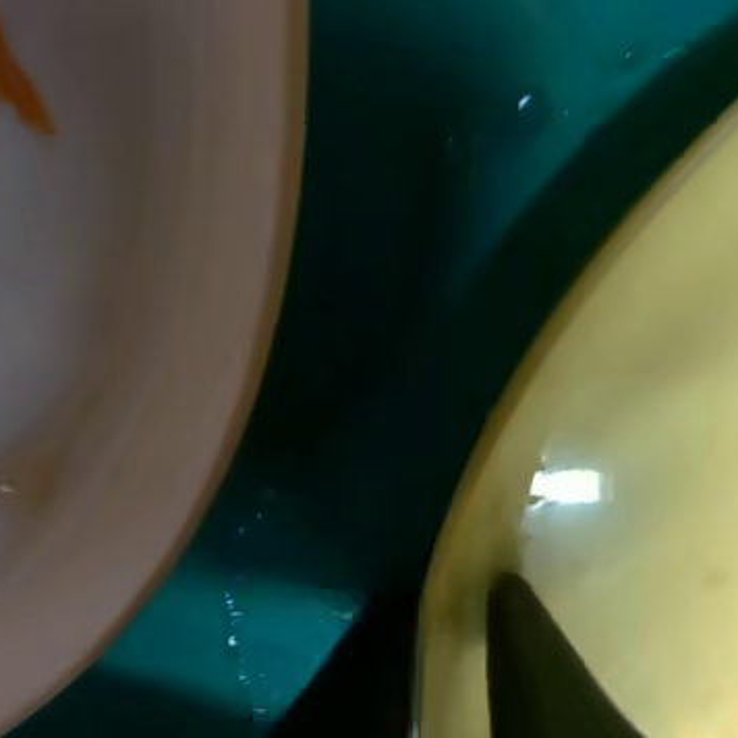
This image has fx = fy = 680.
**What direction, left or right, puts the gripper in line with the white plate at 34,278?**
left

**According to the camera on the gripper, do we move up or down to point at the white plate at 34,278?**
up

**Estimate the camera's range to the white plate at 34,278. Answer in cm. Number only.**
7.0

